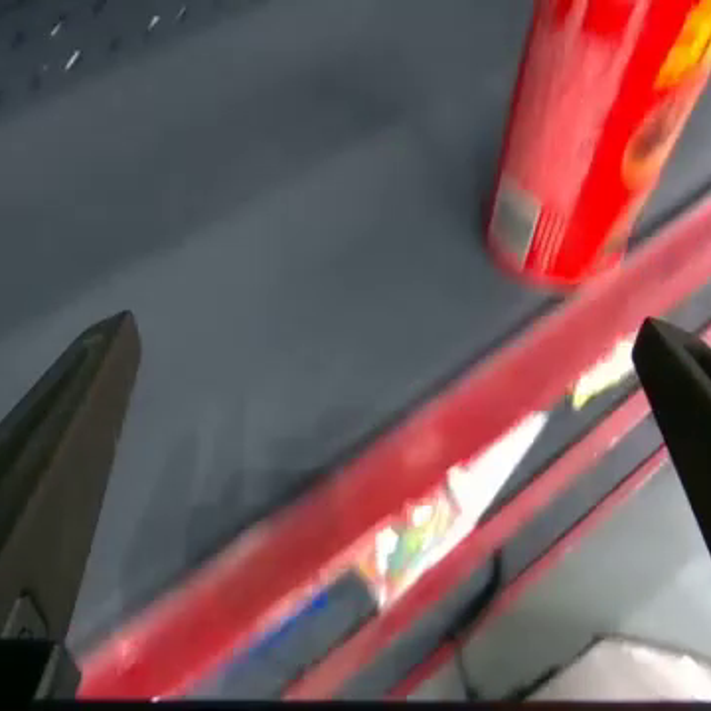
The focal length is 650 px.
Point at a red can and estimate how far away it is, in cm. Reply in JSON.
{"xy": [623, 56], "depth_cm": 21.5}
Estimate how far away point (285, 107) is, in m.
0.385
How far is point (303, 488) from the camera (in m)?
0.253
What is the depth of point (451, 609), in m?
1.036
